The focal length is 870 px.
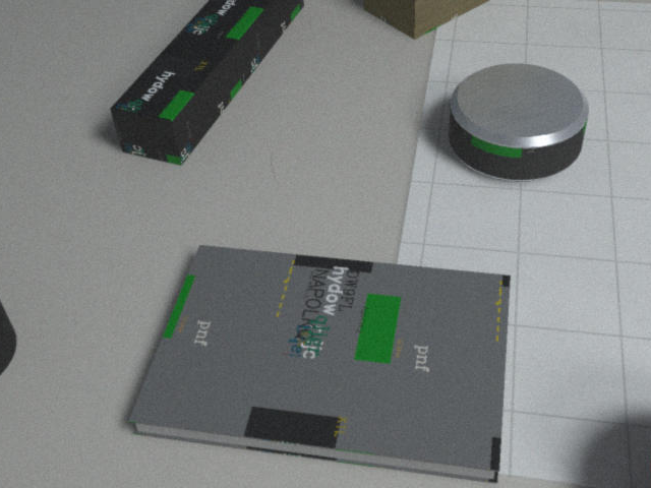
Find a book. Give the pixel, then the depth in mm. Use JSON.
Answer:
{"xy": [334, 362], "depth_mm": 435}

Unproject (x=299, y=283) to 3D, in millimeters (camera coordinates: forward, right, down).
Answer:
(474, -14, 21)

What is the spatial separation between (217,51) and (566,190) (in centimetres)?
25.0

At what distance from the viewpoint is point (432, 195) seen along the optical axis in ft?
1.754

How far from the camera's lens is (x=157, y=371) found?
43.8 cm

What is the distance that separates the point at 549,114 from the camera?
1.732 ft

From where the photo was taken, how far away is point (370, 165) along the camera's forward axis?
56.0 centimetres

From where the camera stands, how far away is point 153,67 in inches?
23.03

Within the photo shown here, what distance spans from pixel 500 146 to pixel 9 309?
298mm

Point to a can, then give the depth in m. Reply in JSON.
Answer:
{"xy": [518, 122], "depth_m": 0.524}

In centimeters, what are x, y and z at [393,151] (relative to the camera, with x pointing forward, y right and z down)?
(56.8, 4.4, -6.0)

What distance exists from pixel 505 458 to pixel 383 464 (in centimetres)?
5.6

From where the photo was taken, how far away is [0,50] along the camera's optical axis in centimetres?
68.1

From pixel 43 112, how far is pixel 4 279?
0.161 metres

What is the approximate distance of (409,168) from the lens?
0.556 meters

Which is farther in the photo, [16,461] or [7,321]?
[7,321]

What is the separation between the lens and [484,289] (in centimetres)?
46.4
